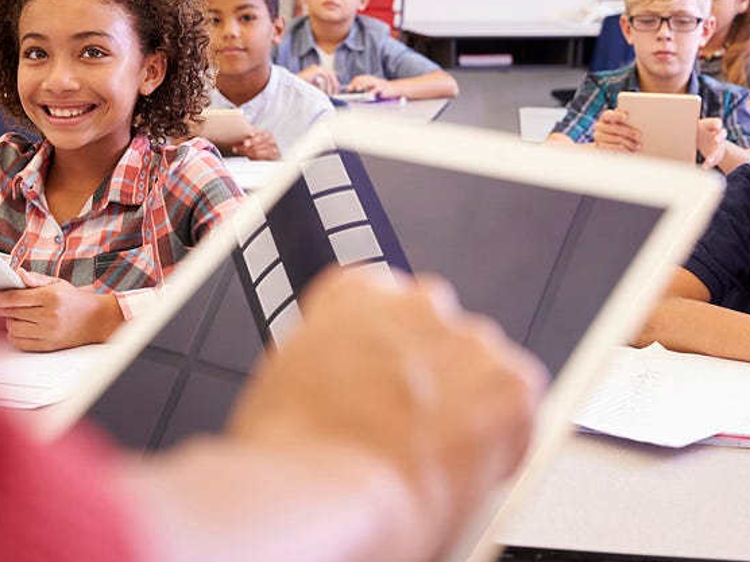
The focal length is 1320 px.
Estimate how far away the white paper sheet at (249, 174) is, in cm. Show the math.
Edge pixels: (223, 161), (280, 167)
Real size: about 12.6 cm
Size in pixels = sqrt((280 - 223)^2 + (167 - 161)^2) = 57 px
Distance = focal length * real size / size in pixels = 1320 * 12.6 / 57 = 291.8 cm
